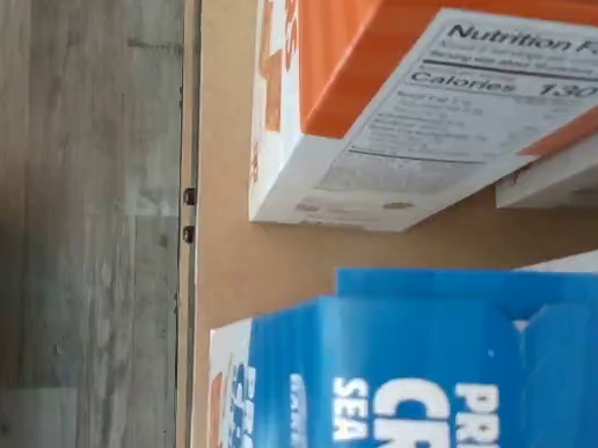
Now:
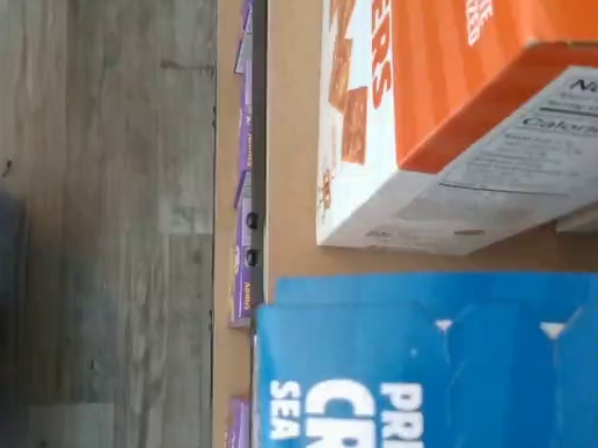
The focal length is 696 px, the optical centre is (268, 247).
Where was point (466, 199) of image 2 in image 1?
[381, 168]
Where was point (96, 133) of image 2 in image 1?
[60, 113]
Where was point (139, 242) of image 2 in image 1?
[104, 225]
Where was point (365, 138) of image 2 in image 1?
[280, 103]
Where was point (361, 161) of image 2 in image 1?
[277, 128]
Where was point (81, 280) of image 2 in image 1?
[44, 263]
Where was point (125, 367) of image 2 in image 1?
[89, 351]
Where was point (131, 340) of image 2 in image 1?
[95, 325]
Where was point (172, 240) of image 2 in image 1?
[138, 222]
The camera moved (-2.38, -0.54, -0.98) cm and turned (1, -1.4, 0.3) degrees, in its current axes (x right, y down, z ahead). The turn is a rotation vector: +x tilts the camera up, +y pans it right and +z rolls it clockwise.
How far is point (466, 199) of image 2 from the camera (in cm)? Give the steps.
Same point in image 1: (381, 168)
Lens distortion: small
Without the rotation = (381, 168) rotated by (-1, 1.4, -0.3) degrees = (398, 179)
Parallax in x = 398 - 466 = -68 px
Pixels from centre = 398 - 268 = 130 px
Depth = (focal length · move right - pixels from centre · move ahead) / parallax = (696 · (-2.38) - 130 · (-0.98)) / (-68) = (-1656.48 - (-127.4)) / (-68) = -1529.08 / (-68) = 22.5 cm
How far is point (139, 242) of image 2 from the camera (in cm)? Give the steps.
Same point in image 1: (104, 225)
Lens distortion: small
Without the rotation = (104, 225) rotated by (-1, 1.4, -0.3) degrees = (122, 238)
Parallax in x = 122 - 139 = -17 px
Pixels from centre = 122 - 268 = -146 px
Depth = (focal length · move right - pixels from centre · move ahead) / parallax = (696 · (-2.38) - (-146) · (-0.98)) / (-17) = (-1656.48 - 143.08) / (-17) = -1799.56 / (-17) = 105.9 cm
